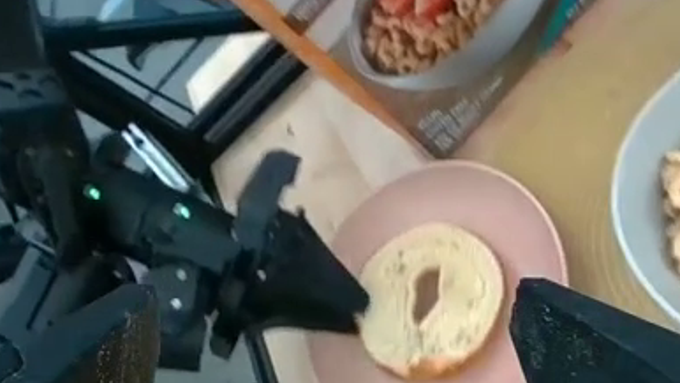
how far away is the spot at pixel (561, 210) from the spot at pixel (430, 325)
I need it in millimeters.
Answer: Approximately 111 millimeters
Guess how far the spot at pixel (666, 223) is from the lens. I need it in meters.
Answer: Approximately 0.307 meters
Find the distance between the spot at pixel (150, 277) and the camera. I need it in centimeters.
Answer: Approximately 32.7 centimeters
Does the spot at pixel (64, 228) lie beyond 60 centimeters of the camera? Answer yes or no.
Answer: No
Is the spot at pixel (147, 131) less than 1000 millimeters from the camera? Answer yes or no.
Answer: Yes
